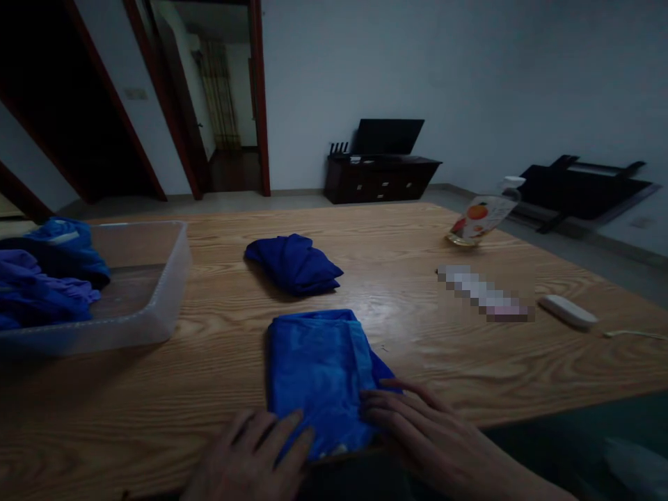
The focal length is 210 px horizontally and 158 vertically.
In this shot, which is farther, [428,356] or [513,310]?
[513,310]

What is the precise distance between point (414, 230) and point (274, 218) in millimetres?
469

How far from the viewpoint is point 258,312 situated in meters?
0.382

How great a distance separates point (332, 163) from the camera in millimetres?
2365

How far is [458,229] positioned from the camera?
0.701 metres

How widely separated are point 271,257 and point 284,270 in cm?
5.5

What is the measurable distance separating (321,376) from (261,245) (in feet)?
1.118

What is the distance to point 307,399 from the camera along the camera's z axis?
281 mm

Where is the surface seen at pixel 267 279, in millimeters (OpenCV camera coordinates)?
(-145, 84, 446)

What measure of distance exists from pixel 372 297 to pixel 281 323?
0.215m

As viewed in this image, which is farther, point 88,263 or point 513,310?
point 513,310

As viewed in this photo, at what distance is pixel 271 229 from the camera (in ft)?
2.191

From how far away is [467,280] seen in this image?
56.3 centimetres

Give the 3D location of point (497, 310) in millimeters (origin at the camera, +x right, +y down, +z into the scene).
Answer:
(325, 164, 530)

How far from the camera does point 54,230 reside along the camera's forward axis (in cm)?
28.3

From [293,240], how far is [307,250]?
0.145 ft

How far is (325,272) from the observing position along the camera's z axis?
1.448 ft

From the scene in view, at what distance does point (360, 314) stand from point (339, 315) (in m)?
0.052

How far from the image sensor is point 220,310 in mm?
369

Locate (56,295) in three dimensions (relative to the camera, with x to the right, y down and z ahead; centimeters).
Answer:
(-46.4, 10.3, 26.6)

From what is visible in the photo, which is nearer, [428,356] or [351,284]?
[428,356]
